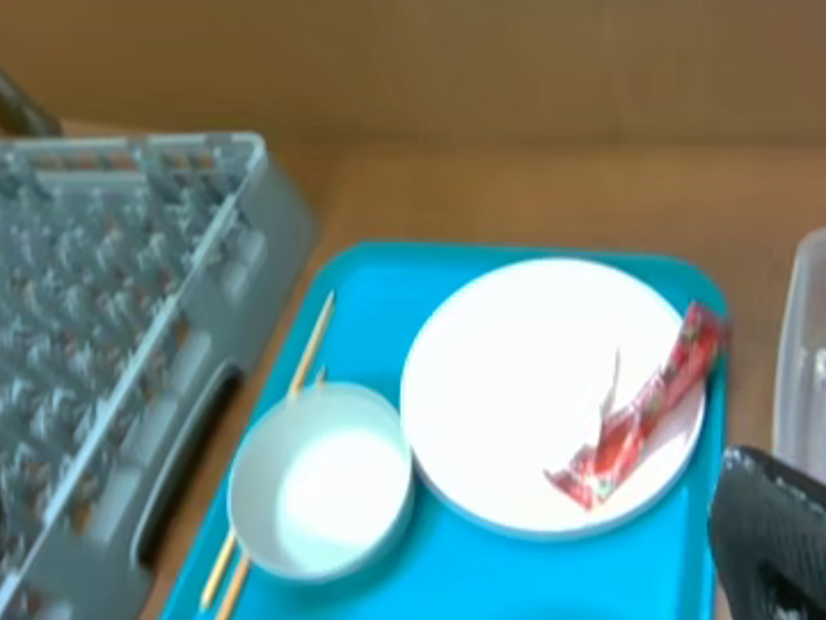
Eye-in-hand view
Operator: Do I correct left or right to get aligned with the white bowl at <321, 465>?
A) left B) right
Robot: A
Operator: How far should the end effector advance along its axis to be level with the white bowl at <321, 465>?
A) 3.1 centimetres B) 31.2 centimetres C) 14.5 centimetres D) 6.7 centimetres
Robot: B
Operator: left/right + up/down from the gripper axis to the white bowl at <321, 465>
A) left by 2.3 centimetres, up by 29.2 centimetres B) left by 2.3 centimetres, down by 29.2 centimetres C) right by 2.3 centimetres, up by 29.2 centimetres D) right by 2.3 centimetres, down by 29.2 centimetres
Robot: B
